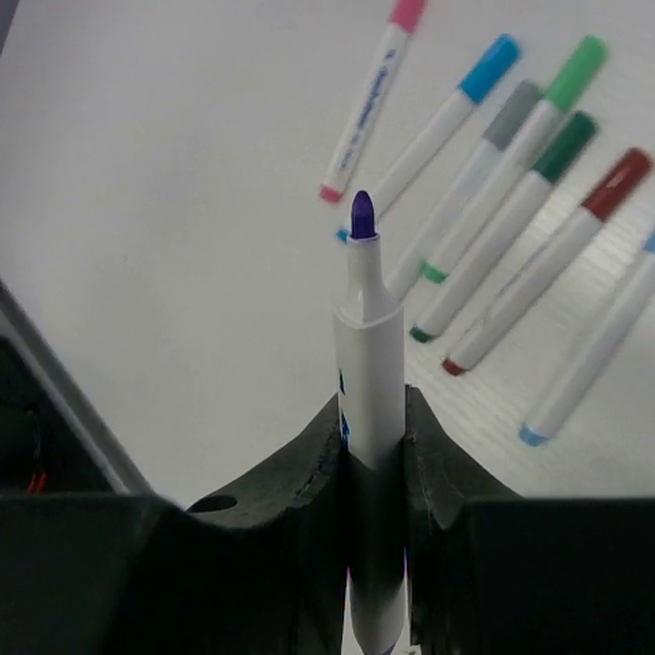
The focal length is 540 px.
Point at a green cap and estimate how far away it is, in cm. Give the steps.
Position in the image: (591, 53)
Endpoints: (555, 104), (600, 39)
Span in pixels = √((600 - 555)² + (104 - 39)²) = 79 px
True span ≈ 3.1 cm
Distance from the camera = focal length · true span / span in pixels = 540 · 3.1 / 79 = 21.2 cm
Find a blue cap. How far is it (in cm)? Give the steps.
Position in the image: (502, 53)
Endpoints: (466, 96), (514, 40)
Span in pixels = √((514 - 466)² + (96 - 40)²) = 74 px
True span ≈ 3.1 cm
Distance from the camera = focal length · true span / span in pixels = 540 · 3.1 / 74 = 22.6 cm
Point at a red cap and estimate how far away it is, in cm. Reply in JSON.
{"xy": [633, 164], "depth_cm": 21.1}
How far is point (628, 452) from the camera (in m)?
0.21
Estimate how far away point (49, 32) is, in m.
0.41
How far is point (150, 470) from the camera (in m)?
0.35
